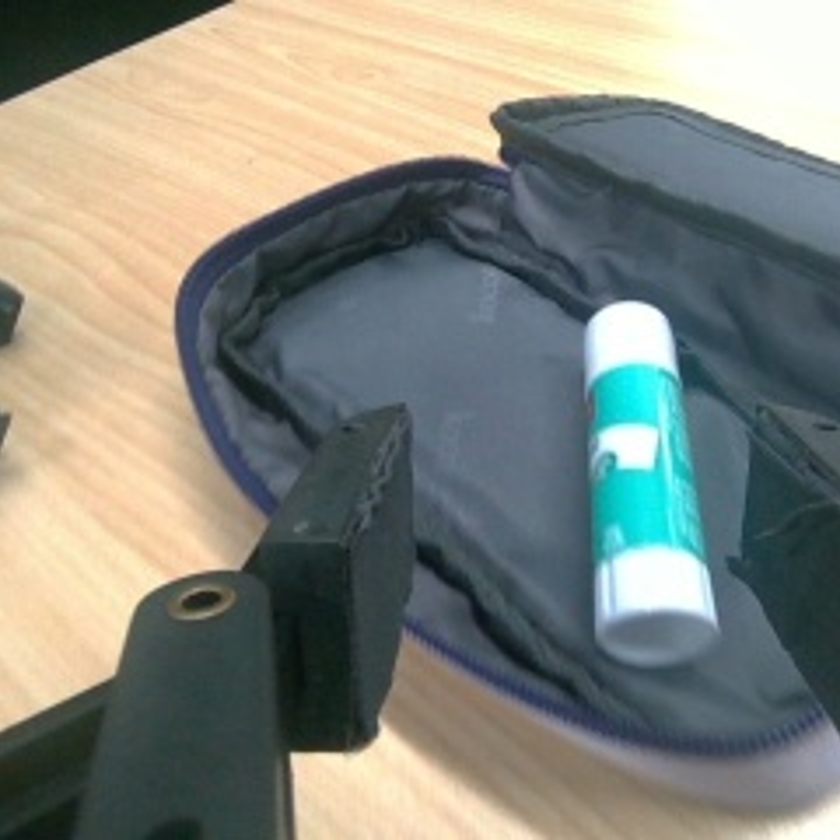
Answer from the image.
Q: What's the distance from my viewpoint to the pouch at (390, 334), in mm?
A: Roughly 246 mm.
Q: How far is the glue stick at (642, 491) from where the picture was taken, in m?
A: Roughly 0.170 m.
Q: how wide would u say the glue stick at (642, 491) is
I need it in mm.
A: Roughly 23 mm.
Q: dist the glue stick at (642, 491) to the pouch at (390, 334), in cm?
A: Roughly 11.1 cm.
